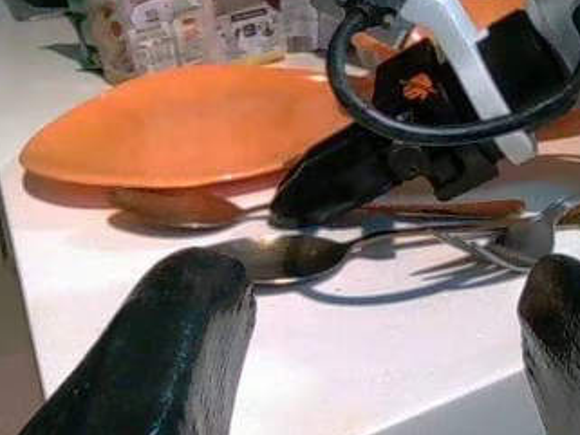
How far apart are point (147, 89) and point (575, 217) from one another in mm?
339

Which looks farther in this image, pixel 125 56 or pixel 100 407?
pixel 125 56

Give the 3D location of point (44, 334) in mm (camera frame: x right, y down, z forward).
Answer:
(-94, 45, 286)

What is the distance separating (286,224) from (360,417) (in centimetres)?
13.1

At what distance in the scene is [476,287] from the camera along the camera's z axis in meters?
0.29

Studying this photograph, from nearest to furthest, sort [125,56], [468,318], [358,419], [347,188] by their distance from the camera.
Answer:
[358,419]
[468,318]
[347,188]
[125,56]

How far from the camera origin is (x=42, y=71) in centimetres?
70.3

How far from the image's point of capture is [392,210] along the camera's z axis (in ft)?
1.13

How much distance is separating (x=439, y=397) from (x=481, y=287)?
66 mm

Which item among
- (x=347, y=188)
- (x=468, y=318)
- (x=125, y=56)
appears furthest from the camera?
(x=125, y=56)

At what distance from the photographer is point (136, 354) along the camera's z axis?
0.234 feet

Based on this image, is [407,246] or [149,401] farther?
[407,246]

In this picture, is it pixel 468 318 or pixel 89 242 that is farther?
pixel 89 242

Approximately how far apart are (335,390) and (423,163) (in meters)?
0.11

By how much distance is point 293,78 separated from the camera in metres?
0.54

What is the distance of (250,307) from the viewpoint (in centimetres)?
10.6

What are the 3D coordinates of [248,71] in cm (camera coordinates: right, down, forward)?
(-3.1, -11.1, 56.0)

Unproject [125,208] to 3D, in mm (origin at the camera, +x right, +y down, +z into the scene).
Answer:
(-83, -4, 376)

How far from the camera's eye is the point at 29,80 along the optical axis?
67.3 centimetres

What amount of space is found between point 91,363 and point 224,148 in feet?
1.28

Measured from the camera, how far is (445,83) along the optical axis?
11.40 inches

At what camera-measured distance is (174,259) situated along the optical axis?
92mm

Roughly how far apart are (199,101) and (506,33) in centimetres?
29.3
